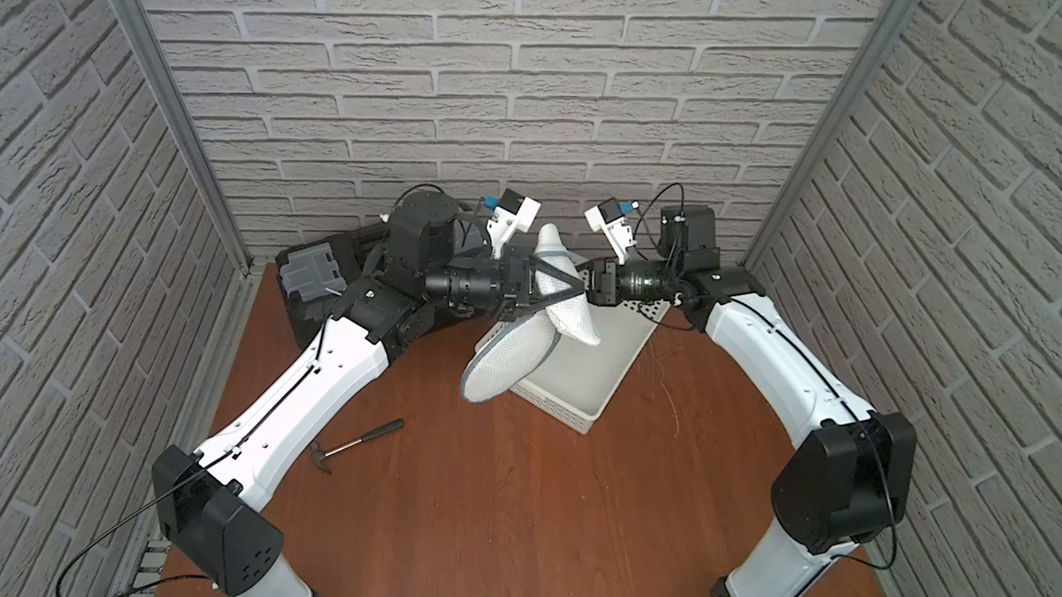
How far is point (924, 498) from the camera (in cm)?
78.7
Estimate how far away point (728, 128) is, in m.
1.010
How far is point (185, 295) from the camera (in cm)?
102.7
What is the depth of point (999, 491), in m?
0.677
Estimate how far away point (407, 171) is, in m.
1.084
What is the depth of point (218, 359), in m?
1.098
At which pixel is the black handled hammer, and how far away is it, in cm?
(318, 451), 92.7 cm
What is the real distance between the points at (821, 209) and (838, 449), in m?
0.747
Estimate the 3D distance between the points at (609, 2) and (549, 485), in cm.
78.9
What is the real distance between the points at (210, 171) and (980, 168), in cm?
124.6
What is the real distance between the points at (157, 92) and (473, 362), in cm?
75.5
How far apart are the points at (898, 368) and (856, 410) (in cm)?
47.1
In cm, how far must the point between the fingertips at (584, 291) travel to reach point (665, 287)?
12.9
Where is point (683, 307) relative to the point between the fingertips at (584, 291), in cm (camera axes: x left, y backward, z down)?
-12.5, -2.9, 1.7
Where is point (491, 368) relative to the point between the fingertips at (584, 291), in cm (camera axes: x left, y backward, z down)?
10.5, -4.2, 9.1
